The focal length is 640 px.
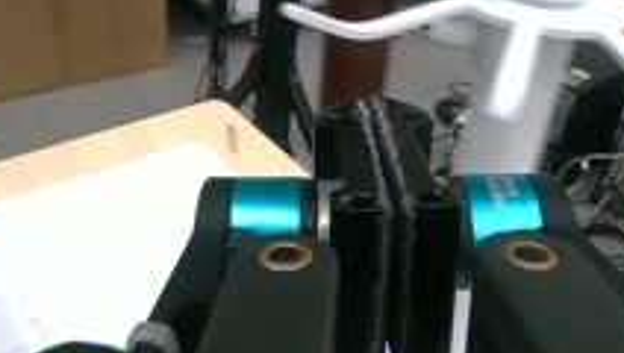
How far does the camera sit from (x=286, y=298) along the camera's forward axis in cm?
6.4

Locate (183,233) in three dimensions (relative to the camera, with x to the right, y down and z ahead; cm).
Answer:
(-13.3, 5.9, 66.7)

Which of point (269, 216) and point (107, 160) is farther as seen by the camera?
point (107, 160)

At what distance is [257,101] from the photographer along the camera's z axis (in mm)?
1736

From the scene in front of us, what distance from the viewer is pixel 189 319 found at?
2.99 inches

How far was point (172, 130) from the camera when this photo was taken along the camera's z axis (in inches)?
33.07

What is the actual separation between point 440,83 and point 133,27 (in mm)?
1139

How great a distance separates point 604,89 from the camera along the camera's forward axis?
1.738 meters

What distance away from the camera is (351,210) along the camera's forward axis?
0.265 ft

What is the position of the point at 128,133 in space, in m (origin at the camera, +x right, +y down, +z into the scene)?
(-0.239, -0.056, 0.826)

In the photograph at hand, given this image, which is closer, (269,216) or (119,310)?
(269,216)

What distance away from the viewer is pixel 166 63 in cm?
230.8

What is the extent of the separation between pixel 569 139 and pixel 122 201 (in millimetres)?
1388

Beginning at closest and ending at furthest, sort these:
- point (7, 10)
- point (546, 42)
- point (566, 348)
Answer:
point (566, 348) → point (546, 42) → point (7, 10)

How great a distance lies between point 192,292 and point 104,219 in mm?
634

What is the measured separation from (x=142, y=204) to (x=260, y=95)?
1042mm

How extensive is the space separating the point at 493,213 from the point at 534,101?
7.0cm

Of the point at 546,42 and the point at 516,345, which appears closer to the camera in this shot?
the point at 516,345

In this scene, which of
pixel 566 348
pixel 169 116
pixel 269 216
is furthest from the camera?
pixel 169 116

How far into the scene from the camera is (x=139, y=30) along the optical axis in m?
2.191

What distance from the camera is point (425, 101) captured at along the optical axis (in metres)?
2.300

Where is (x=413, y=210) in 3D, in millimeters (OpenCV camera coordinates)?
(13, 4, 80)

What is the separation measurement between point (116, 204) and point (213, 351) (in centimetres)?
66.9
